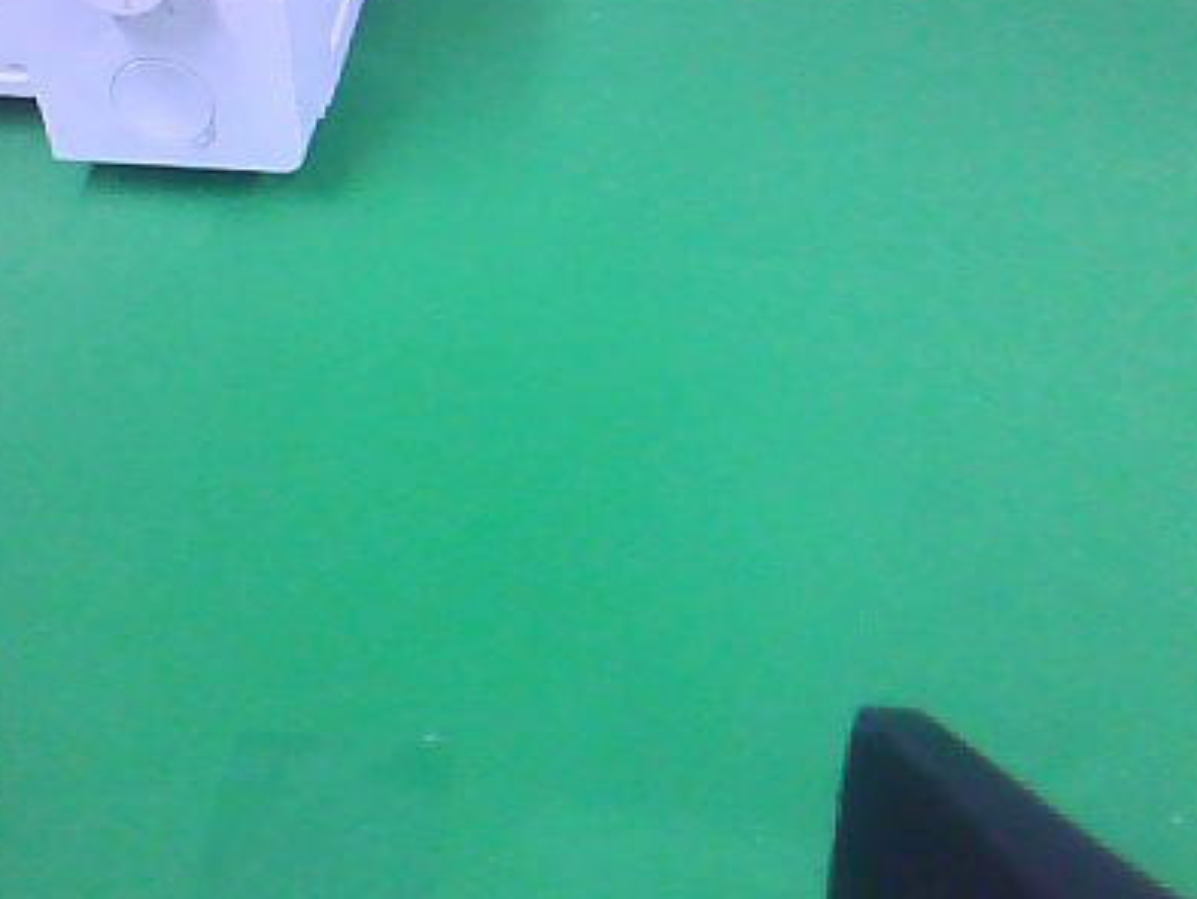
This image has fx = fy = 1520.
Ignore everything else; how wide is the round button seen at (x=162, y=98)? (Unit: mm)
34 mm.

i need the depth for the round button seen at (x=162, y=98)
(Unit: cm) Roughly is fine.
51 cm.

